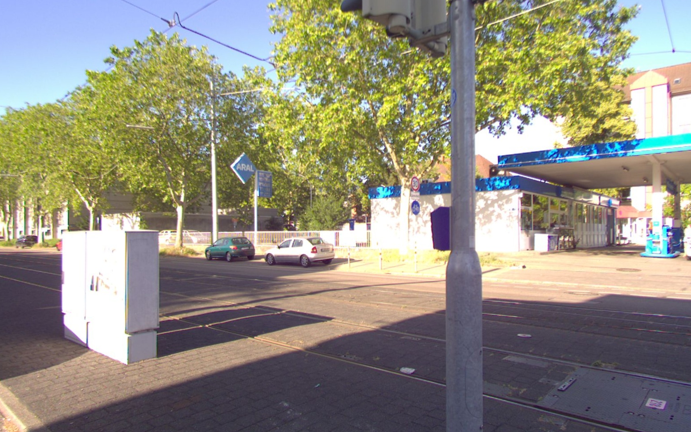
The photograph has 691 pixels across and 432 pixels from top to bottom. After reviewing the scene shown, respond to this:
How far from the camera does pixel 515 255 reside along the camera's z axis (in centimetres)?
2196

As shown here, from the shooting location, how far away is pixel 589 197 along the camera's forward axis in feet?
110

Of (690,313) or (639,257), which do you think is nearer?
(690,313)

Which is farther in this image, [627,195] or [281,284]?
[627,195]

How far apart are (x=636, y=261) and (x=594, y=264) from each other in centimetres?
249

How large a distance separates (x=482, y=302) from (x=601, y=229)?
3365 centimetres

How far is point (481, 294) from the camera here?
32.5 ft

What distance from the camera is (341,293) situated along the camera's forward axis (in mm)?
9832

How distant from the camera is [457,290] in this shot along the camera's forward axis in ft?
35.8

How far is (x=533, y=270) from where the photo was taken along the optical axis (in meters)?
16.7

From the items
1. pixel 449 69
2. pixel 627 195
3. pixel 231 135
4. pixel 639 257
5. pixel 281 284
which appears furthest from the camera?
pixel 627 195

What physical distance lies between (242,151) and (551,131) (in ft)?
149

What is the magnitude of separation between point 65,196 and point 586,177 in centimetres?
4771

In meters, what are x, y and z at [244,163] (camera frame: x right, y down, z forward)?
(-6.99, -3.57, 30.86)

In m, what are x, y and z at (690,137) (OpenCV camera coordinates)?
(13.96, -3.08, 18.07)

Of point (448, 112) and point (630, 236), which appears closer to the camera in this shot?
point (448, 112)

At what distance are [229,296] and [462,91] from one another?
8745mm

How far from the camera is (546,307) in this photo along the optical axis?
8016 millimetres

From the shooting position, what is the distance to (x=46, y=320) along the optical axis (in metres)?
7.14

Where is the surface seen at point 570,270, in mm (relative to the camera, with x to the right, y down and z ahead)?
(8410, 1983, 16578)

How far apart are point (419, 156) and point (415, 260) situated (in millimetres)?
4652

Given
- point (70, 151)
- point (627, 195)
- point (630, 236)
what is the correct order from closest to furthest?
point (70, 151), point (630, 236), point (627, 195)

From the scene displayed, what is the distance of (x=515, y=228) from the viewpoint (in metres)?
22.8
